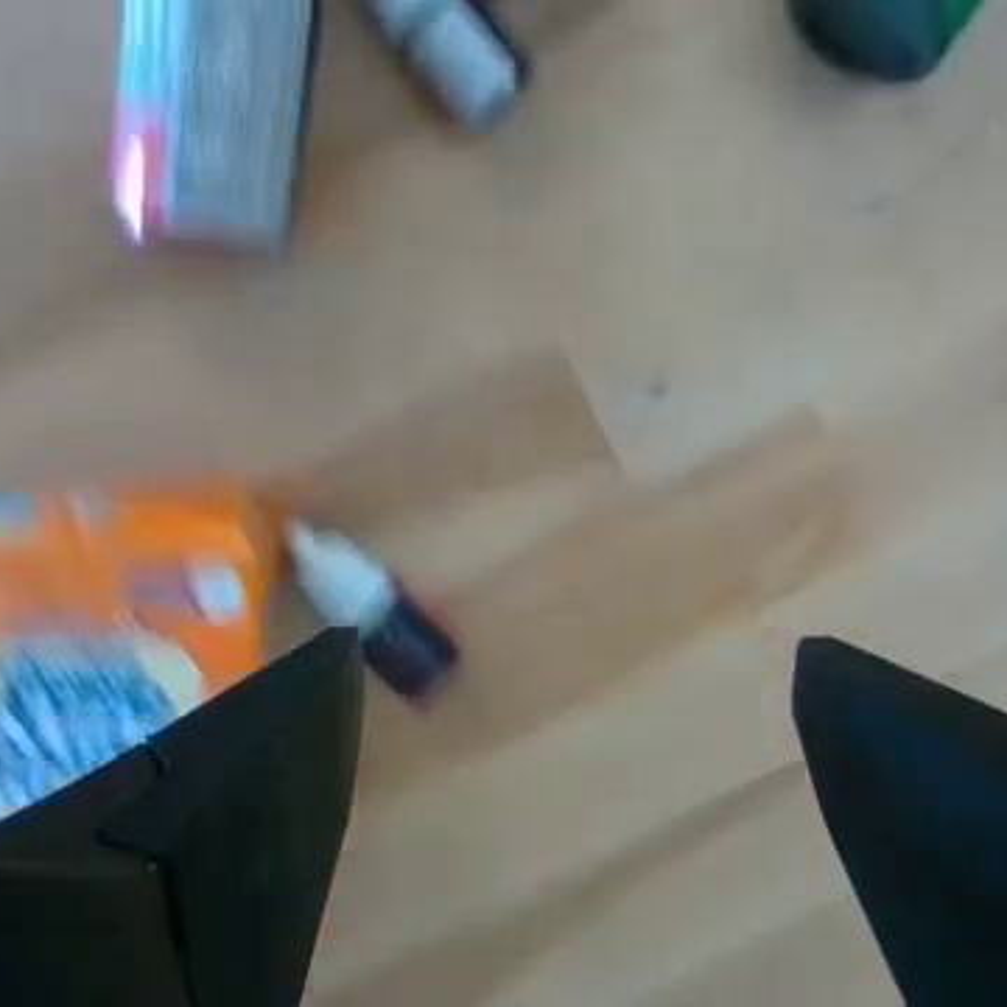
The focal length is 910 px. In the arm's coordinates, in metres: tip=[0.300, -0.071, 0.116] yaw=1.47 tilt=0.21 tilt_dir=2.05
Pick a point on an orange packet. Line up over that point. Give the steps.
Orange packet: pixel (68, 681)
Spot straight below the gripper: (465, 486)
Offset right in the picture ~ -0.083 m
Offset up in the picture ~ -0.027 m
Picture right, in the arm's axes = (cos(yaw), sin(yaw)) = (cos(1.47), sin(1.47)) = (0.101, 0.995)
Picture up, in the arm's axes = (-sin(yaw), cos(yaw)) = (-0.995, 0.101)
Move = offset right * picture right + offset up * picture up = -0.083 * (0.101, 0.995) + (-0.027) * (-0.995, 0.101) = (0.018, -0.085) m
Goal = tip + move = (0.300, -0.071) + (0.018, -0.085) = (0.318, -0.156) m
Length of the move = sqrt(0.018**2 + (-0.085)**2) = 0.087 m
Already lined up (within 0.02 m)? 0.087 >= 0.02, so no
